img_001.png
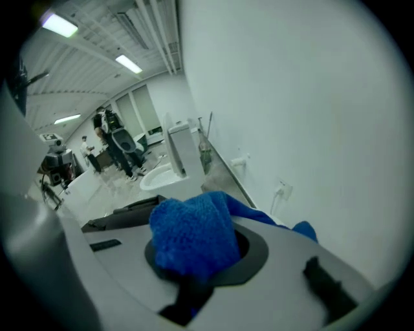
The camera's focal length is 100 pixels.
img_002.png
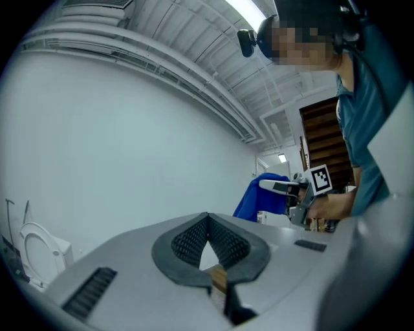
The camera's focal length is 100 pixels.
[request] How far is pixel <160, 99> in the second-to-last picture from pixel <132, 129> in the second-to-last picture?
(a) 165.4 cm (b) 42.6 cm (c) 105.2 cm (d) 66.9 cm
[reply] a
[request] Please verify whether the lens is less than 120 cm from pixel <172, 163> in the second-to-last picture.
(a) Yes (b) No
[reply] a
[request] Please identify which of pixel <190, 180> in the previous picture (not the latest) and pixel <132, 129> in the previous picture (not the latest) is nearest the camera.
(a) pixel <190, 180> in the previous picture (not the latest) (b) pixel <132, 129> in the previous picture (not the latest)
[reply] a
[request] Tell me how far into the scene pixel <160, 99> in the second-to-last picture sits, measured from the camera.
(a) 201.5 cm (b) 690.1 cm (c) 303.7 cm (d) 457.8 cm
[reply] c
